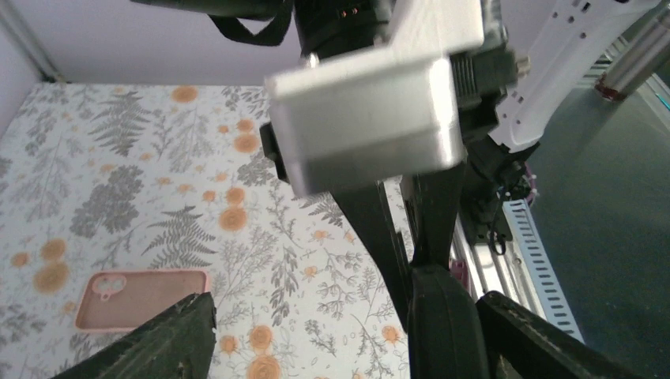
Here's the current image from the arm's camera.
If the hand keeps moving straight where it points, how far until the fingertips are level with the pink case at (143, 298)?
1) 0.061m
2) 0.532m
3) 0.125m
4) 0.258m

4

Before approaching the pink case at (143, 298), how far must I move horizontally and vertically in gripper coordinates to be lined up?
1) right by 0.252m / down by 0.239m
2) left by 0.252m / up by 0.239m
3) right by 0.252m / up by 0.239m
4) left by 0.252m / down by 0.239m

4

